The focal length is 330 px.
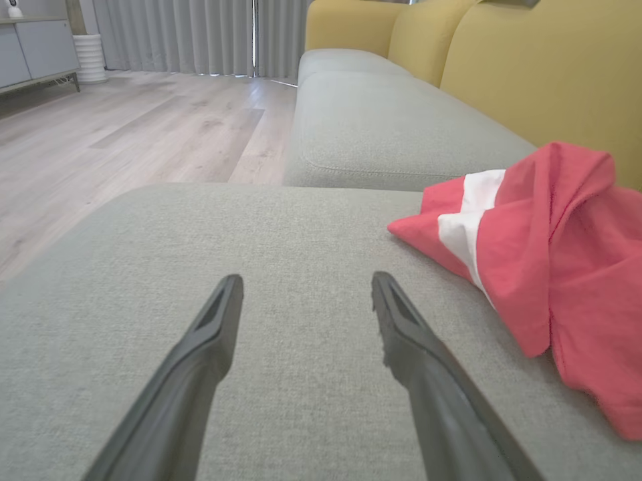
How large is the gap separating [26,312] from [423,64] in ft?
6.082

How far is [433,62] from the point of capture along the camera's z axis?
61.02 inches

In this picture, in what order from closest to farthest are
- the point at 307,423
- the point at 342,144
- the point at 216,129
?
1. the point at 307,423
2. the point at 342,144
3. the point at 216,129

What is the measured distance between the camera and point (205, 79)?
3180mm

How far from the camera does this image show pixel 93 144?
1522mm

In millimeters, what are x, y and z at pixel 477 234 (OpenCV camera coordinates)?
(107, -4, 229)

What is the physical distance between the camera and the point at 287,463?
0.505ft

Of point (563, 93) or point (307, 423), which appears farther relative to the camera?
point (563, 93)

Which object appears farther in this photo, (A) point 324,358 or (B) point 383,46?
(B) point 383,46

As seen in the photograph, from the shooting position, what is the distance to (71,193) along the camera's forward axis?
3.649ft

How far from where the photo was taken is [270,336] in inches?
8.34

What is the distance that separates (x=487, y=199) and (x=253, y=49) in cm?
363.8

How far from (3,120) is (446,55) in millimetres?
2408

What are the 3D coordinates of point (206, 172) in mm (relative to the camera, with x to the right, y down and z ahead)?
(-471, -282, 1338)

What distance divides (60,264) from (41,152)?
61.90 inches

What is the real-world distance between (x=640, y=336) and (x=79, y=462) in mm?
294

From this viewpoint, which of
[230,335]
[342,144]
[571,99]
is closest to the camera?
[230,335]

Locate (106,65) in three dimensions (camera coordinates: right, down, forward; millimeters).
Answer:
(-2218, -1824, 3280)

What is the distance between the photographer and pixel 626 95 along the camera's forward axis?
590 mm

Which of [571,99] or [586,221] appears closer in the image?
[586,221]

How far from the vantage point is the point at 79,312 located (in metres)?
0.225

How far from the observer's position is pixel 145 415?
0.188 feet

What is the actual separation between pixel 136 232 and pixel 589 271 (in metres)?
0.363
